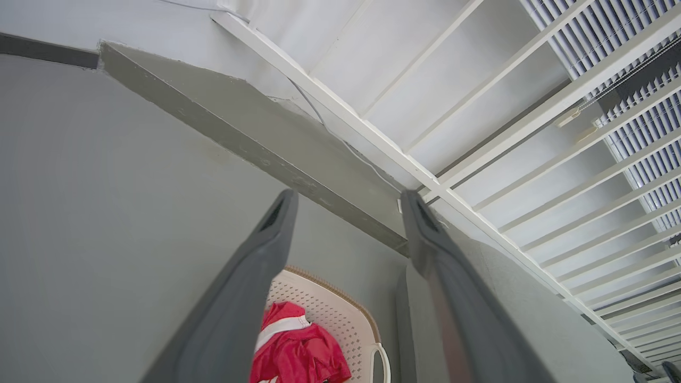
<question>From the camera, how far is the spot at pixel <529, 288>?</question>
<answer>That's 58.7 centimeters.</answer>
<question>What's the range from the camera to the basket at <330, 302>?</question>
<answer>About 50.4 centimeters.</answer>
<question>In this image, is the spot at pixel <72, 142> over 30 centimeters away from the camera? Write 1 for yes and 0 for no.</question>
<answer>1</answer>
<question>Estimate the camera's range to the spot at pixel <143, 158>.</question>
<answer>The camera is 52.7 centimeters from the spot at pixel <143, 158>.</answer>
<question>Is distance camera to the spot at pixel <513, 255> smaller than 50 centimeters? Write 1 for yes and 0 for no.</question>
<answer>0</answer>
